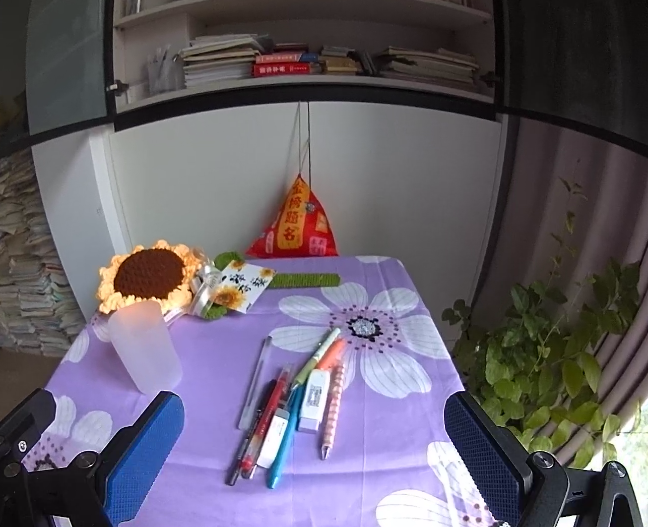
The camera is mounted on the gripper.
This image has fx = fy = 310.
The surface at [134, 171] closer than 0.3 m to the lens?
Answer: no
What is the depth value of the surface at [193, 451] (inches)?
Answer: approximately 10.1 in
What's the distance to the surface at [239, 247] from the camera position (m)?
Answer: approximately 0.821 m
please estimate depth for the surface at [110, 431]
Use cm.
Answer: approximately 25.7 cm
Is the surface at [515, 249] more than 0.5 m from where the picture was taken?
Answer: yes
